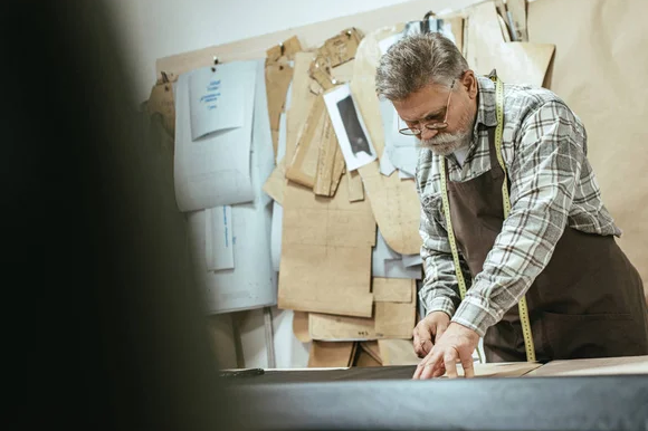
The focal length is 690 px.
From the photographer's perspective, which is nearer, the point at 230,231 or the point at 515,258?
the point at 515,258

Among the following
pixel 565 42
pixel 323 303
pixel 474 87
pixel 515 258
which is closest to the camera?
pixel 515 258

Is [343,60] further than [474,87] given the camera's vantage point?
Yes

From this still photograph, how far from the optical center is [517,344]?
1454 mm

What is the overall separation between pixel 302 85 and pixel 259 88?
0.21m

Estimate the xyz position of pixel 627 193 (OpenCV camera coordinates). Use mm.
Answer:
(930, -67, 2101)

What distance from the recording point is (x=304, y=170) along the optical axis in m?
2.67

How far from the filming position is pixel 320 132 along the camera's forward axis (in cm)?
267

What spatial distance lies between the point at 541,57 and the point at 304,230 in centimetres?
107

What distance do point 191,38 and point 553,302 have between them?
224 centimetres

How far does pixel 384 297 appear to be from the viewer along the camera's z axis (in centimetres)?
259

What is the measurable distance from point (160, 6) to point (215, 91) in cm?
60

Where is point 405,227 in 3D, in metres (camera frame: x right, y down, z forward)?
(0.30, 0.04, 2.50)

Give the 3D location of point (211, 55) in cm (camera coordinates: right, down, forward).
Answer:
(-49, -70, 301)

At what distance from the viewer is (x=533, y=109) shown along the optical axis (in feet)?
4.46

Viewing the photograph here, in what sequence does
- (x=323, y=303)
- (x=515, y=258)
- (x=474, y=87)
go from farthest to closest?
(x=323, y=303)
(x=474, y=87)
(x=515, y=258)

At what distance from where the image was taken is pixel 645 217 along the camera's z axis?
208 centimetres

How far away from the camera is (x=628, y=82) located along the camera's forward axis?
2.13 metres

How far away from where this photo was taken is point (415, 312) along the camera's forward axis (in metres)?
2.56

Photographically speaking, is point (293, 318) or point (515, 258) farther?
point (293, 318)

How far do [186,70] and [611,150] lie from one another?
1809 mm

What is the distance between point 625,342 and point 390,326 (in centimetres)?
125

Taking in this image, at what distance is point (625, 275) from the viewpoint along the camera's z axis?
1431 mm
